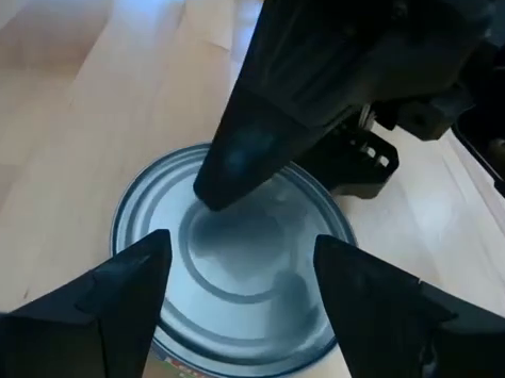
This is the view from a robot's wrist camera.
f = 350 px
offset fingertips→the lid seen at 236,262, gripper frame, all three axes
In m, please.
0.000 metres left, 0.007 metres down, 0.004 metres forward
